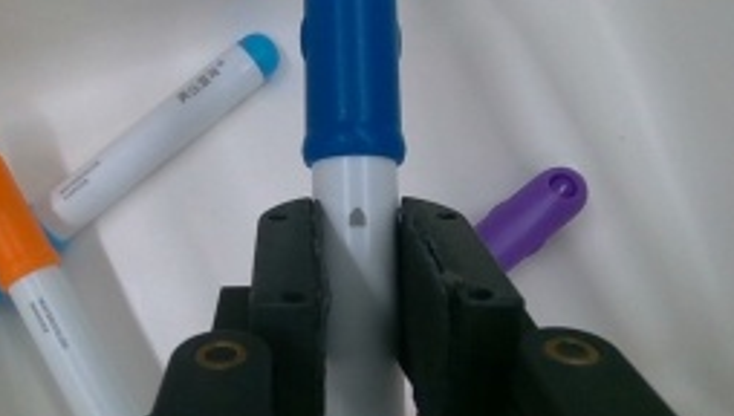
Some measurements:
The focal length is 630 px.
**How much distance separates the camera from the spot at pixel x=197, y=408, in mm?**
62

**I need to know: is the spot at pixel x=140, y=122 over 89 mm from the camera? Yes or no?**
yes

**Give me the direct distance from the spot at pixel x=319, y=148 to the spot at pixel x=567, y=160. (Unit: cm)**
12.6

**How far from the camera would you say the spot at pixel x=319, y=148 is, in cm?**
10.7

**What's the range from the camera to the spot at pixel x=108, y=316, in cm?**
18.6

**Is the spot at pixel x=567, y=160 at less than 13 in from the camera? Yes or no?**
yes

